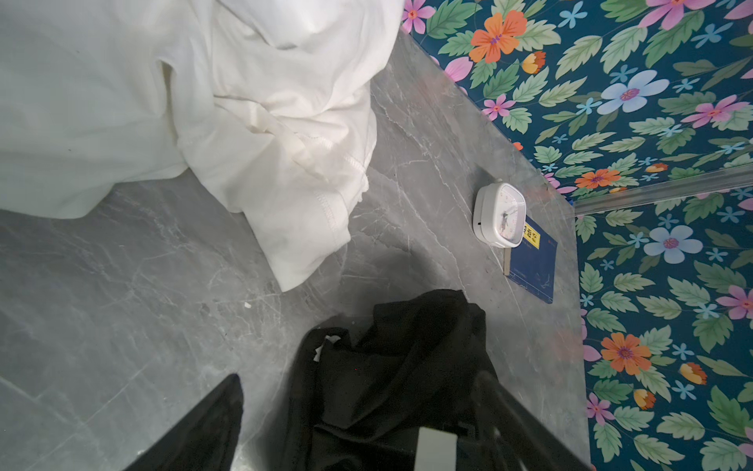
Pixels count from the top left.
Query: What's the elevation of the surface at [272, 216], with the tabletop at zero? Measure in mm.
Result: 35 mm
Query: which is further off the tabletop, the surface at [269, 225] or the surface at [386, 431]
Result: The surface at [386, 431]
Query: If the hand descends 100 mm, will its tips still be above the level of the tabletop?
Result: Yes
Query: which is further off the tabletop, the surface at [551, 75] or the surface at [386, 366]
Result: The surface at [551, 75]
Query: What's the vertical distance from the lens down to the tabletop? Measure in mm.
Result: 240 mm
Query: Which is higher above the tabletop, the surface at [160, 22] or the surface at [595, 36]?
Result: The surface at [595, 36]
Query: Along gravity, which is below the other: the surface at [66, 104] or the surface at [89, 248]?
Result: The surface at [89, 248]
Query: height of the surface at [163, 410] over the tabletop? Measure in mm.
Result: 0 mm
